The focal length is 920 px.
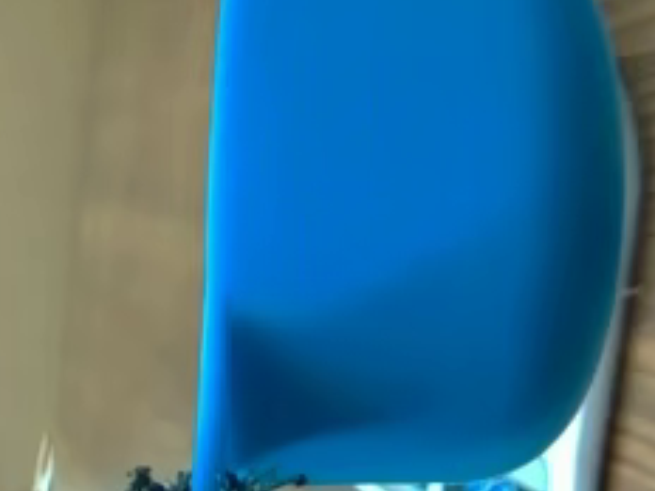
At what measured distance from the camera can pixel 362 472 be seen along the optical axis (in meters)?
0.115

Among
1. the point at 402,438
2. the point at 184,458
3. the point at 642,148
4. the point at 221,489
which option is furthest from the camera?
the point at 184,458

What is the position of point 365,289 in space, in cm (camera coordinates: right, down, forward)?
(0.4, 0.5, 10.0)

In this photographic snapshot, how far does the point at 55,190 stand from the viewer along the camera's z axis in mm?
1084

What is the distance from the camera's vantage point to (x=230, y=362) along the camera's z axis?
100 mm

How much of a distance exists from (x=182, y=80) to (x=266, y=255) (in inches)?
28.17

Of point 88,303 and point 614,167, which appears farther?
point 88,303

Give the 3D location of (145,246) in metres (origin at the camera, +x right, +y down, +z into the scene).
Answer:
(-0.171, 0.001, 0.844)

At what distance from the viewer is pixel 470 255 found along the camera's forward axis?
10.3 centimetres

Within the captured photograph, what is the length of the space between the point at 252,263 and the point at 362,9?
3.3 cm

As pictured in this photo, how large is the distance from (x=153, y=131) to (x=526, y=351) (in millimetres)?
777

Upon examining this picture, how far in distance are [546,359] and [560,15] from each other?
41 mm

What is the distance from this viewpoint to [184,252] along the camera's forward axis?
0.738 meters

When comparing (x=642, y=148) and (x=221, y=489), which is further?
(x=642, y=148)

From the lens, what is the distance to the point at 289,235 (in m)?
0.098

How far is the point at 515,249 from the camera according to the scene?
10.4 cm

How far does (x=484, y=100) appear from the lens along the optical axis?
0.346 ft

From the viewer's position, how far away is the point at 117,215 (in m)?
0.934

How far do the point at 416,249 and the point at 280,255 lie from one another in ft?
0.049

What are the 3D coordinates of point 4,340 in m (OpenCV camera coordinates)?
(-0.398, 0.117, 1.095)

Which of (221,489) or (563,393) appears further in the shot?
(563,393)

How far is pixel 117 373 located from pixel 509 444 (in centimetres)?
80.8

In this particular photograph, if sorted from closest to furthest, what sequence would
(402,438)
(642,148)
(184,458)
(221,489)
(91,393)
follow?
(221,489) → (402,438) → (642,148) → (184,458) → (91,393)
